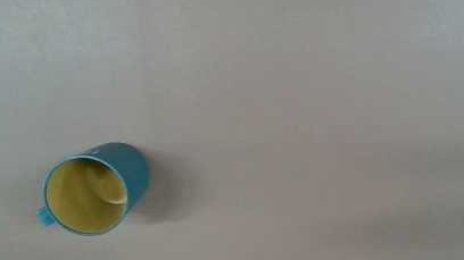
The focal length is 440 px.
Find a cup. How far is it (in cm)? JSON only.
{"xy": [96, 185], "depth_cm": 51.3}
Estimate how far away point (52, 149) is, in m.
0.506
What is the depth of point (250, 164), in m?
0.512
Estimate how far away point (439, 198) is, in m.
0.523
